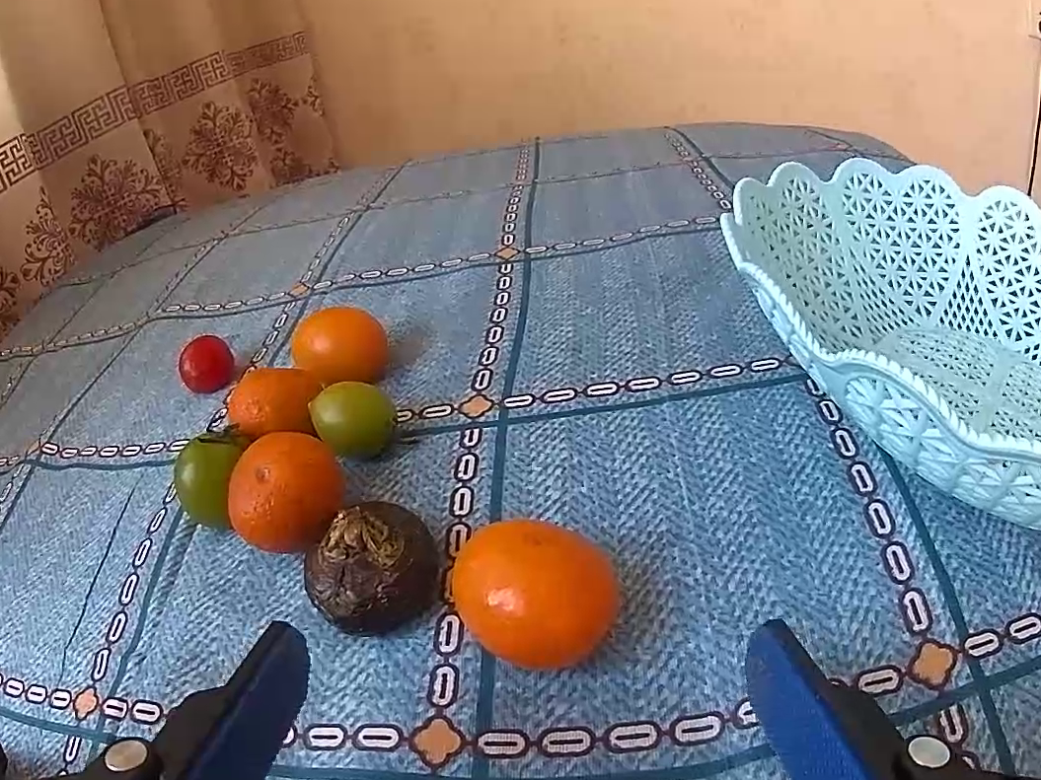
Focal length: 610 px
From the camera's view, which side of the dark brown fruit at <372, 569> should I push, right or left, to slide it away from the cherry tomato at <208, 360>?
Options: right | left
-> left
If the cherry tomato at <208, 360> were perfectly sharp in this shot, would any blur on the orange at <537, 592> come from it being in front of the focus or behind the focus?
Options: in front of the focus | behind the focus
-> in front of the focus
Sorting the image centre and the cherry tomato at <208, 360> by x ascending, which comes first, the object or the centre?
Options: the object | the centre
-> the object
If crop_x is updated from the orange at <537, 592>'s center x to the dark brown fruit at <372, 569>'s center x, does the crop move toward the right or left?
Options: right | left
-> left
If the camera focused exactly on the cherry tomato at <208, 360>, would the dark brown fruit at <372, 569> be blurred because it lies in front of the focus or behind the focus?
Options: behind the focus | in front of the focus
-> in front of the focus
